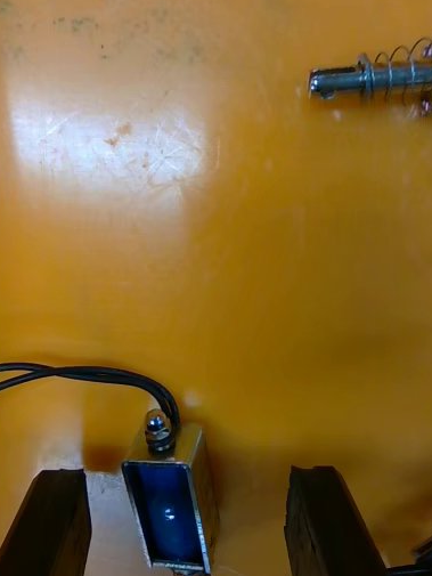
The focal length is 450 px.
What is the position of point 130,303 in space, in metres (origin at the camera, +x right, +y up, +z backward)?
(-0.020, -0.004, -0.103)

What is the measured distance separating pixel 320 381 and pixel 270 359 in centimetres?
1.3

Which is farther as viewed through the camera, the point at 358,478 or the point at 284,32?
the point at 358,478

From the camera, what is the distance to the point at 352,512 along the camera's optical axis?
0.092m

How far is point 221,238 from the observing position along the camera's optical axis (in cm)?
9.9

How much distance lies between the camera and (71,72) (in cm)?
9.2

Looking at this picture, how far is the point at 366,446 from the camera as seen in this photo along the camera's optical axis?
0.110 m

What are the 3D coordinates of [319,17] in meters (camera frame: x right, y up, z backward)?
(0.021, 0.054, -0.089)

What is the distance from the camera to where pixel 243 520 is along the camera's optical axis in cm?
11.5

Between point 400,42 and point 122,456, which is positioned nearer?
point 400,42

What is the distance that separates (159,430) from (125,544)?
0.044 metres

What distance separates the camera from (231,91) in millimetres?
92

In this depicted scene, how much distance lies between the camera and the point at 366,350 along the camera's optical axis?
10.4 cm

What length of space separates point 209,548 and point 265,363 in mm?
42

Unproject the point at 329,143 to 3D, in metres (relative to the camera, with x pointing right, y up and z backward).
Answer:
(0.024, 0.030, -0.094)

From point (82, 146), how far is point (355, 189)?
59mm

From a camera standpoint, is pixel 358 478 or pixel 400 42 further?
pixel 358 478

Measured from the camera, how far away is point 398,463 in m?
0.110

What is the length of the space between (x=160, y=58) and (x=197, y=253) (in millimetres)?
42

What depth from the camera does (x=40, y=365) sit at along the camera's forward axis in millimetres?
106

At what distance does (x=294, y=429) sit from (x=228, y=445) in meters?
0.016
